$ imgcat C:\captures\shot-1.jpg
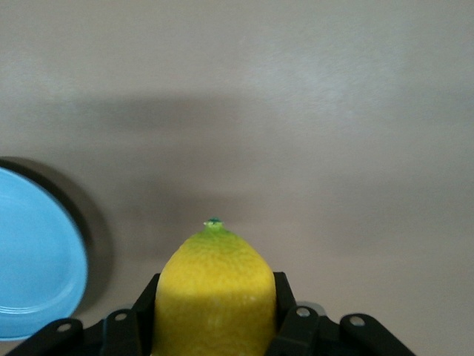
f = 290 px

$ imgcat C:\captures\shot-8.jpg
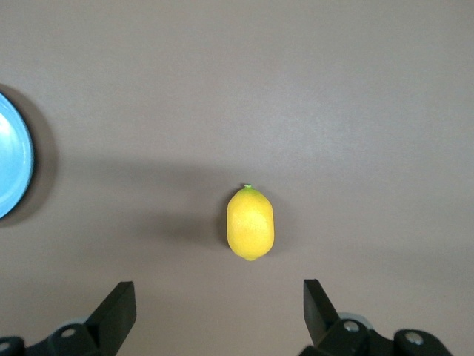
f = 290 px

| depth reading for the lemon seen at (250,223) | 33.1 cm. |
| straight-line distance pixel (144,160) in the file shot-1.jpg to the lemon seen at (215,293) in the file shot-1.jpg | 19.7 cm. |
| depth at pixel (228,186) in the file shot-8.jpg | 38.2 cm. |
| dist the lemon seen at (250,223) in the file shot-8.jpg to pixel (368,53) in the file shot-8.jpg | 26.0 cm. |
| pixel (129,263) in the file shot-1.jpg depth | 31.1 cm. |
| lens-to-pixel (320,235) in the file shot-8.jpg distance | 38.6 cm. |
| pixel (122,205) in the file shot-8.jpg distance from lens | 38.7 cm. |
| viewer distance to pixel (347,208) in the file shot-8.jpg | 38.1 cm. |
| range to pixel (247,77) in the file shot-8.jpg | 36.6 cm. |
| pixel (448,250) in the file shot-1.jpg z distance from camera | 30.6 cm. |
